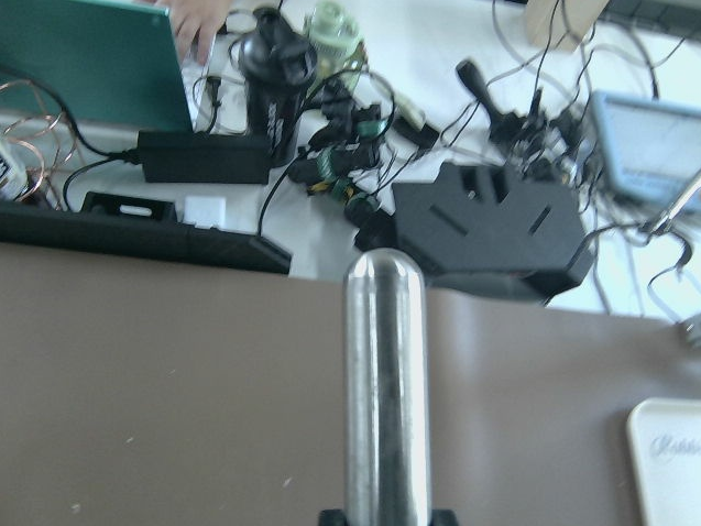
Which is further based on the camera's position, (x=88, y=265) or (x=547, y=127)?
(x=547, y=127)

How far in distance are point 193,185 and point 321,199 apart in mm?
177

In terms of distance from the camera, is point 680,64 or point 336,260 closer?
point 336,260

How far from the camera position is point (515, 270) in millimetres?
590

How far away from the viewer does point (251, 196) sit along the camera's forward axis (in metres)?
0.710

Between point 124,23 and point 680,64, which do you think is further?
point 680,64

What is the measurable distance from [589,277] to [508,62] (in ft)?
1.434

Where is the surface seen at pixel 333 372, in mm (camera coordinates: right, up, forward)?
(-17, -110, 515)

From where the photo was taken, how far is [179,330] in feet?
1.656

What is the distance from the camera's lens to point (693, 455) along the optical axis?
55.0 cm

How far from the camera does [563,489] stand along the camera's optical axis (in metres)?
0.506

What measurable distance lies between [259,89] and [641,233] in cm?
63.0

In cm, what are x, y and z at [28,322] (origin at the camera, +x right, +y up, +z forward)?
(-30.3, -5.6, 48.0)

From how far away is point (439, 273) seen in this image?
0.575 m

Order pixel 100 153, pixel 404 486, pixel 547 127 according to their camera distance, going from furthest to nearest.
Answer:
1. pixel 547 127
2. pixel 100 153
3. pixel 404 486

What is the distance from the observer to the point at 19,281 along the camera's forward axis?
49.6 cm

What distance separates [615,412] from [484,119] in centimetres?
51.1

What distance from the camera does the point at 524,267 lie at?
59.2 cm

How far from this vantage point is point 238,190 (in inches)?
27.97

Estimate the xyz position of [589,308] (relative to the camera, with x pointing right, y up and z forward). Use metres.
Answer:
(0.343, -0.066, 0.734)

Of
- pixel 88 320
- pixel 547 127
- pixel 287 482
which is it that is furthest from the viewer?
pixel 547 127

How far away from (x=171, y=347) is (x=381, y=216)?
28.4cm

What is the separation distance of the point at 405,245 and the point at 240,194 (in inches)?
10.21
